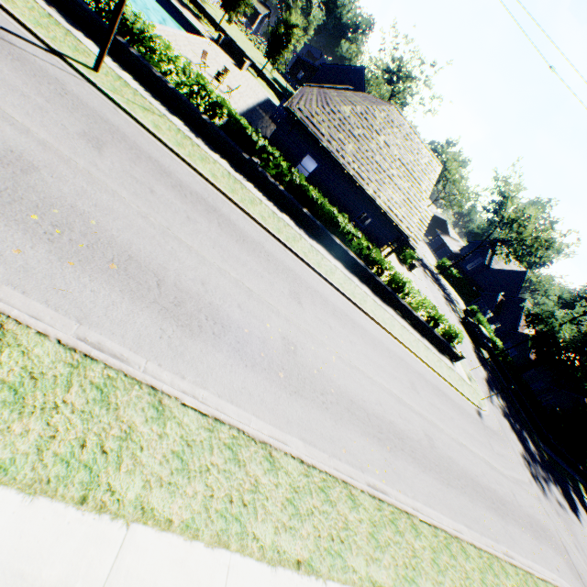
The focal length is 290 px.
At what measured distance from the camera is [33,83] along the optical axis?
8.18m

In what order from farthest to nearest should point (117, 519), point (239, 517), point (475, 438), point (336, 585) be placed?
1. point (475, 438)
2. point (336, 585)
3. point (239, 517)
4. point (117, 519)

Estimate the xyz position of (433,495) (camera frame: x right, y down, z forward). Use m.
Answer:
(4.83, 6.98, 10.13)

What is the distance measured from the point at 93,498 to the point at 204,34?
39.9 metres

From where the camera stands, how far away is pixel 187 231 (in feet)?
30.0

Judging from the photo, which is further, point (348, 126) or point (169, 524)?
point (348, 126)

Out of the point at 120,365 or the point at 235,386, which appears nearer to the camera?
the point at 120,365

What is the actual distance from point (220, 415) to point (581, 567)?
23.4m

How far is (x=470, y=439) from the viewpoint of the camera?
1561 centimetres

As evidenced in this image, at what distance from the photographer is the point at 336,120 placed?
56.2ft

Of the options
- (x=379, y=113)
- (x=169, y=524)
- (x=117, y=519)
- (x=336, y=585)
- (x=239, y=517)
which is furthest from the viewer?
(x=379, y=113)

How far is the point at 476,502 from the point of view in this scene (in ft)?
39.5

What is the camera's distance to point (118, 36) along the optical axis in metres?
12.2

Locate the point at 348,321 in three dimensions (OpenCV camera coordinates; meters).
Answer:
(2.58, 1.30, 13.66)

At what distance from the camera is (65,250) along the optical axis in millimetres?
5992

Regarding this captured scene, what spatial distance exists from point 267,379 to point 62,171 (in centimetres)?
720

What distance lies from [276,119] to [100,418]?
29.7m

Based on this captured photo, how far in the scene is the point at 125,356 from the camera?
5602 mm

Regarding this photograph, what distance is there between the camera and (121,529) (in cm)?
407

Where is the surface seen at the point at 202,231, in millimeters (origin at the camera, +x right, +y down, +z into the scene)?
(-3010, -2042, 9680)

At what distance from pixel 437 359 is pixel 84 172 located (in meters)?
21.0

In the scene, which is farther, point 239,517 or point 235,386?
point 235,386

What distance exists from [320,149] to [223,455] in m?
16.3
